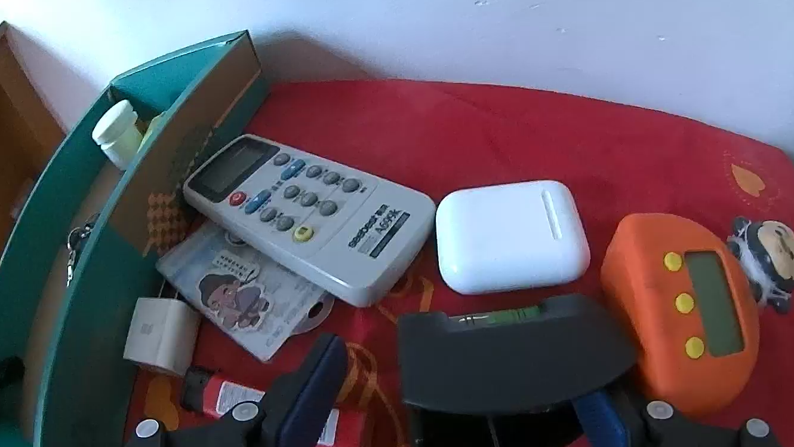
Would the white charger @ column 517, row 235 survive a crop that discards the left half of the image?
Yes

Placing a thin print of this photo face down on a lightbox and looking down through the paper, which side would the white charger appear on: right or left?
Left

